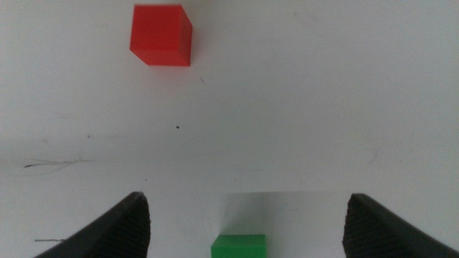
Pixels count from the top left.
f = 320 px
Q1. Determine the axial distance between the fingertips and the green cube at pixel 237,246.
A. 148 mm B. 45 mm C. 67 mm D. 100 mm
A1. A

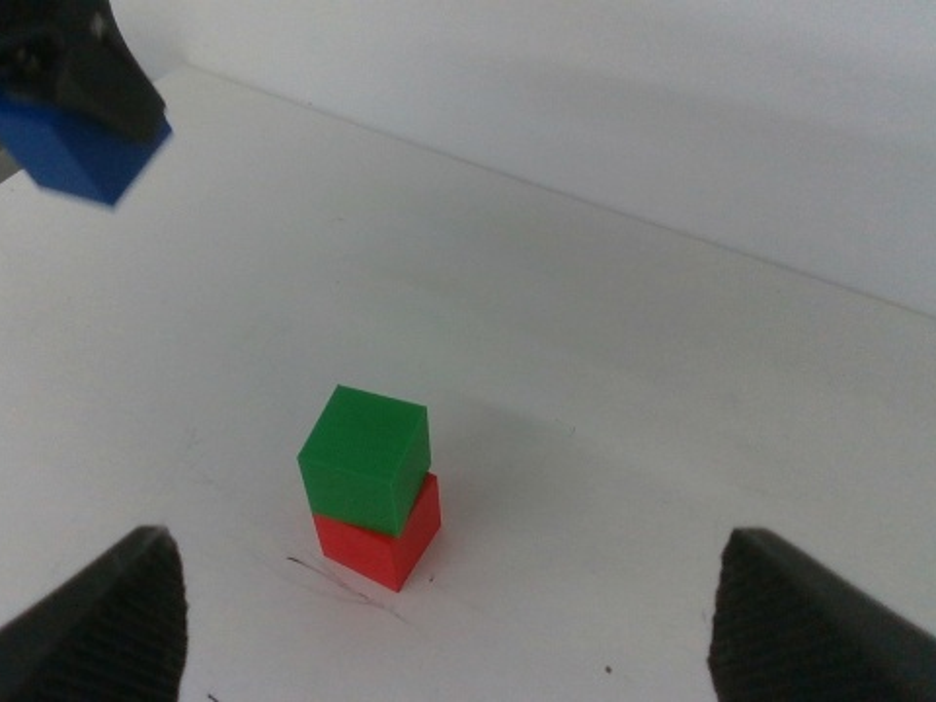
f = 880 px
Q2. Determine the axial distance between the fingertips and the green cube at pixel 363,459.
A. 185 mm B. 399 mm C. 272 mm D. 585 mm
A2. C

